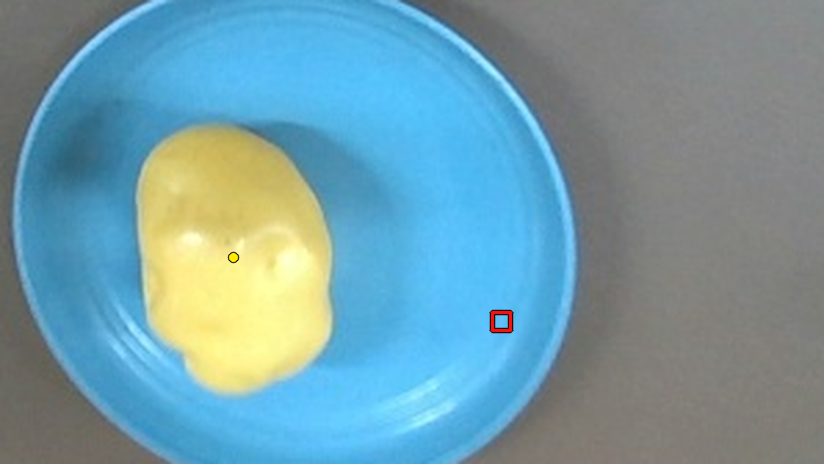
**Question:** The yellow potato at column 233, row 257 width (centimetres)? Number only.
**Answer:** 6

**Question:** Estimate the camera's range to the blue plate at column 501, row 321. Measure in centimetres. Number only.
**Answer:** 37

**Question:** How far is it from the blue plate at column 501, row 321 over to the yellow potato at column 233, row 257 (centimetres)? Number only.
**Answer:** 10

